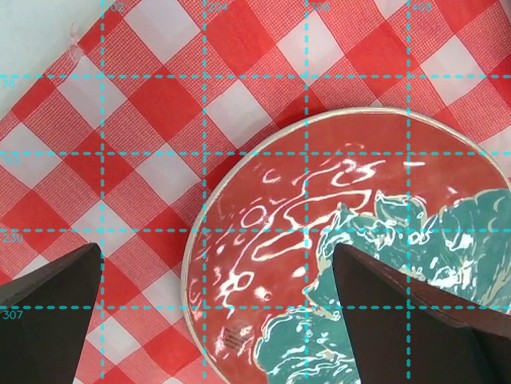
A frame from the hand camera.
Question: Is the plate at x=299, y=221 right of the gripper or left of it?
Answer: Right.

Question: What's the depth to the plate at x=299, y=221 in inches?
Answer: Approx. 9.9 in.

